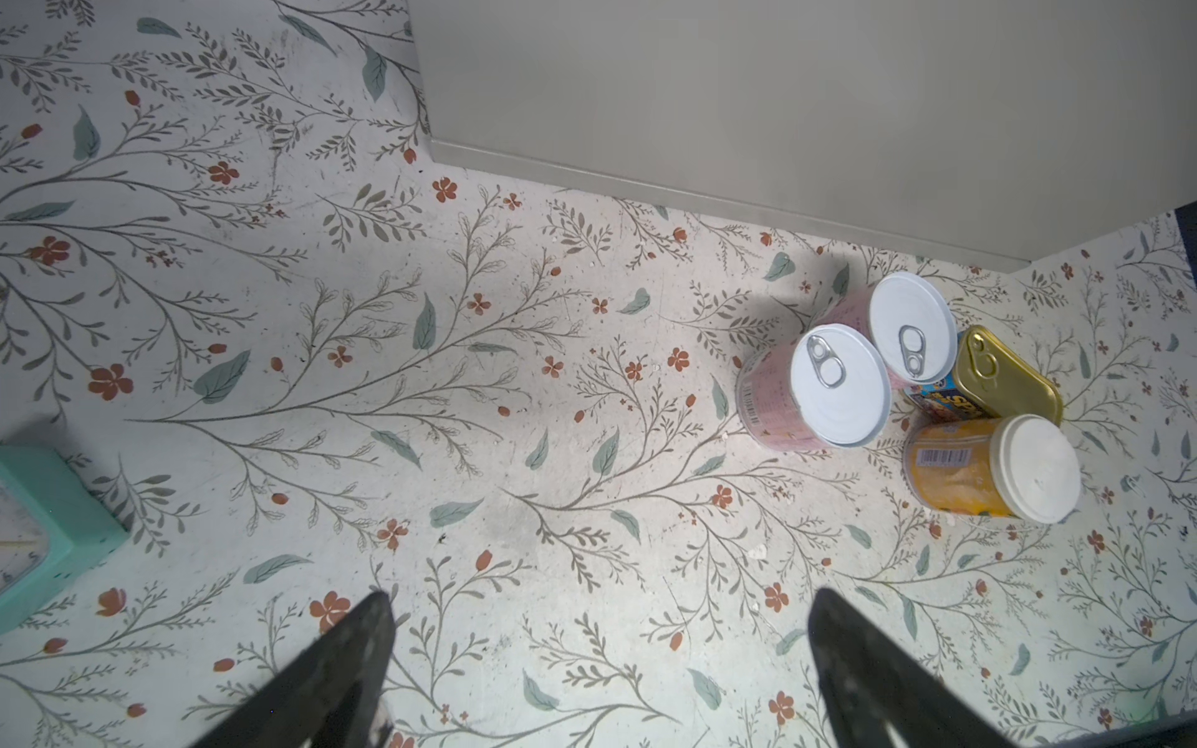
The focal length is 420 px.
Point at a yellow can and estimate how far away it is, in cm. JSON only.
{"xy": [987, 465], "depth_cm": 27.9}
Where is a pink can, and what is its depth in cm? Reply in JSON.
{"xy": [895, 310], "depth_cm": 28.8}
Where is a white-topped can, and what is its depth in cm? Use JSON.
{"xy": [812, 388], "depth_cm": 26.1}
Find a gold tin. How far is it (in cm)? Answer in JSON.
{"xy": [991, 385], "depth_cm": 31.4}
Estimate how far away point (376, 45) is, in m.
0.294
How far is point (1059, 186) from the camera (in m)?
0.290
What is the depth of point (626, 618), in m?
0.266
